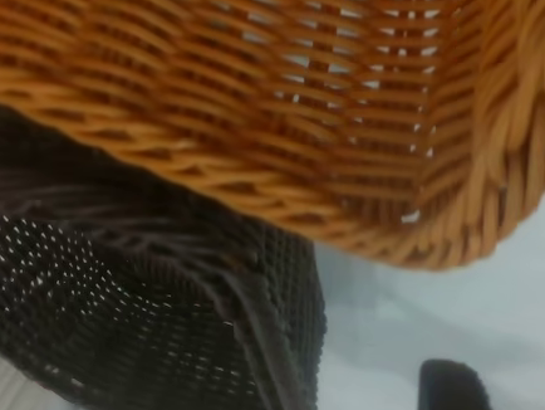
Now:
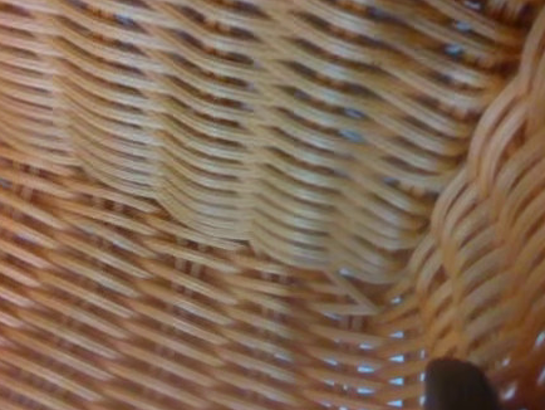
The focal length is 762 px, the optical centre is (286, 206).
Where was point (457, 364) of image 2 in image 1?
on the gripper
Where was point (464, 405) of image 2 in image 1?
on the gripper
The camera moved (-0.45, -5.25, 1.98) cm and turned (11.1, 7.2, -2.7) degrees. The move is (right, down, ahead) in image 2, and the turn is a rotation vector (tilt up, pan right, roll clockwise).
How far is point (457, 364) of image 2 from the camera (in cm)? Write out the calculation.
In image 1: it moves with the camera, so can't triangulate
Estimated depth: about 11.9 cm
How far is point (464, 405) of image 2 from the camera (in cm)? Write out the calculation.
In image 1: it moves with the camera, so can't triangulate
Estimated depth: about 10.6 cm
